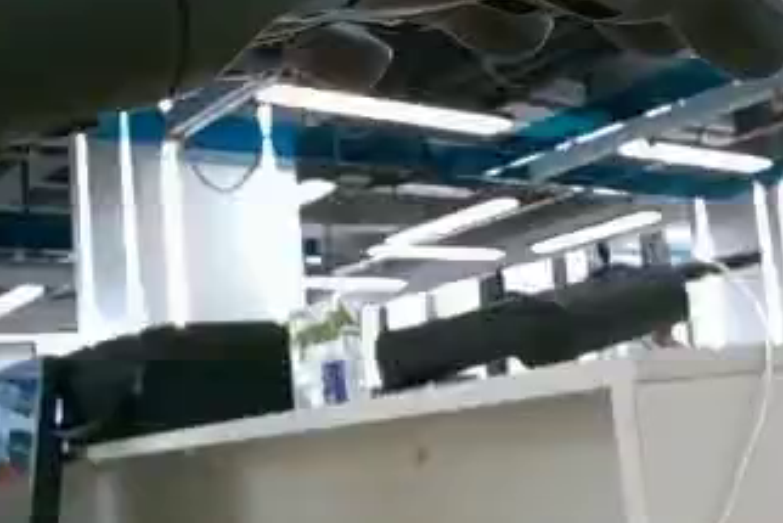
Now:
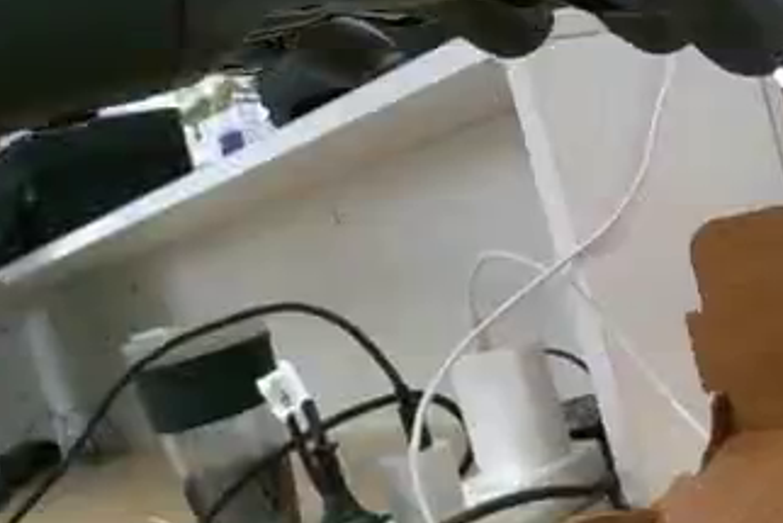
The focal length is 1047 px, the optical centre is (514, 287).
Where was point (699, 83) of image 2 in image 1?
out of view
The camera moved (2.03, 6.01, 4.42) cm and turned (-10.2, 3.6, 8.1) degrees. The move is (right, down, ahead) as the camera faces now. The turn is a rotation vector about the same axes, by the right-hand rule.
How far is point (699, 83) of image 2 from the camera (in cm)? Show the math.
Same point in image 1: out of view, so can't triangulate
Estimated depth ≈ 55.3 cm
